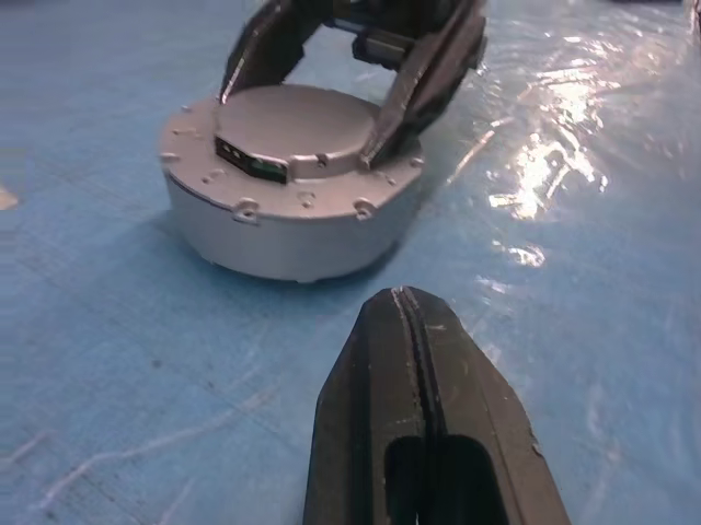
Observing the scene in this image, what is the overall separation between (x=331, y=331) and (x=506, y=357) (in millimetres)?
59

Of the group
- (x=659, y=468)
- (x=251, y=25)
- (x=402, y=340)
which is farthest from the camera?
(x=251, y=25)

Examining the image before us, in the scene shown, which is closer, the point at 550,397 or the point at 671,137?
the point at 550,397

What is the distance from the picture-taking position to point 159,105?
260mm

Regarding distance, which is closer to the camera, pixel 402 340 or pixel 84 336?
pixel 402 340

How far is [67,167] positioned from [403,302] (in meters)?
0.194

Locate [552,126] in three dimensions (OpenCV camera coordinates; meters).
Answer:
(0.137, -0.098, 0.294)

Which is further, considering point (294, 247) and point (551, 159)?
point (551, 159)

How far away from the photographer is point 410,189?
14.3cm

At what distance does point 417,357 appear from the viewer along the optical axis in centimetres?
7.1

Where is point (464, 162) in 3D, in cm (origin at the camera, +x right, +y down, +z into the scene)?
(6.3, -6.0, 24.4)

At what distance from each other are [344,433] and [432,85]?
0.122m

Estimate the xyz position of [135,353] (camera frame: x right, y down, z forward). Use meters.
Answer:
(-0.067, 0.027, 0.132)

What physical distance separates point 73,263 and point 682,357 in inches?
8.82

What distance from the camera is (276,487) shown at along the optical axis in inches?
4.25

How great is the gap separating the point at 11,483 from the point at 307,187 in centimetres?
10.8

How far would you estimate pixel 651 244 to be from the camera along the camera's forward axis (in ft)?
0.667

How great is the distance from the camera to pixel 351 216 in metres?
0.128

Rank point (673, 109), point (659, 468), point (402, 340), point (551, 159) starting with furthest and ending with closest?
1. point (673, 109)
2. point (551, 159)
3. point (659, 468)
4. point (402, 340)

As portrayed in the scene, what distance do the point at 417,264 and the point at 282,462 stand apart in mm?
94

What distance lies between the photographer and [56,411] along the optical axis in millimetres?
117

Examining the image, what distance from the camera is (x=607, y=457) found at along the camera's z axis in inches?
4.77

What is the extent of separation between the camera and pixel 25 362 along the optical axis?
0.127m
